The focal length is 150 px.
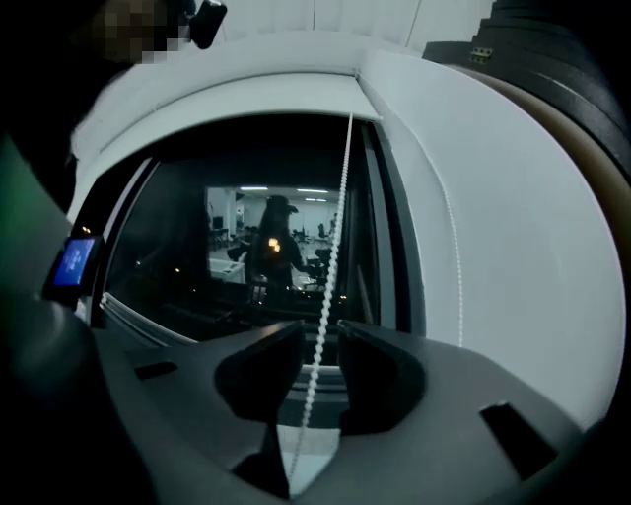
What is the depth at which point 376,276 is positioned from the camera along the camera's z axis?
0.262 meters

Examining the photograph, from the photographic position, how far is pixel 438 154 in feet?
0.606

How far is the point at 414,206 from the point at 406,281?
152mm

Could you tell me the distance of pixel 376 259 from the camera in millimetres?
273

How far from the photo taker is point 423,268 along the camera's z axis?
227 mm

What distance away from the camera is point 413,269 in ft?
0.756

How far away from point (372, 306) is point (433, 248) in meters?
0.145

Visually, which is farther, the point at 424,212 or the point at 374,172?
the point at 374,172

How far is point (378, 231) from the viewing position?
0.285 meters

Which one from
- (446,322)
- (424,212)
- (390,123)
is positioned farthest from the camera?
(390,123)

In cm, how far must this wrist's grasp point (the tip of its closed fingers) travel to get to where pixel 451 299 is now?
20.1

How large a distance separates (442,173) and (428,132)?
10.1cm

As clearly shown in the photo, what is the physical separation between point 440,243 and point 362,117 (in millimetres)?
542

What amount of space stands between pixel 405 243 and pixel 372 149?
1.051 feet

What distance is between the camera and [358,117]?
43.9 cm

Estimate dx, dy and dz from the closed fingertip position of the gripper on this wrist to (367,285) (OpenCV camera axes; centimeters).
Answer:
(10.5, 1.4, 16.5)

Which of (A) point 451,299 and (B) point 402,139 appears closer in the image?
(A) point 451,299

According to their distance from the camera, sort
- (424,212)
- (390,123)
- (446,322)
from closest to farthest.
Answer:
(446,322)
(424,212)
(390,123)

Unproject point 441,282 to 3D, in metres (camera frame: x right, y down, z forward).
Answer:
(0.189, 0.049, 0.183)

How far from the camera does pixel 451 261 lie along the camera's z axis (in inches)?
6.61

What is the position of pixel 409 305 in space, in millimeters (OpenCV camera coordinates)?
(153, 90, 212)

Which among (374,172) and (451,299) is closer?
(451,299)

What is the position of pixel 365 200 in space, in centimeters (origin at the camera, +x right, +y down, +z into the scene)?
(11.8, -11.8, 33.6)

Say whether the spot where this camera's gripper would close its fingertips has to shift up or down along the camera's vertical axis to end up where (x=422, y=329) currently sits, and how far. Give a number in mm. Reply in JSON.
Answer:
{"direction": "down", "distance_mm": 76}

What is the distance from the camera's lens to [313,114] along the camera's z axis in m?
0.439

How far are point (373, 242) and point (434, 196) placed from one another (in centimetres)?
14.2
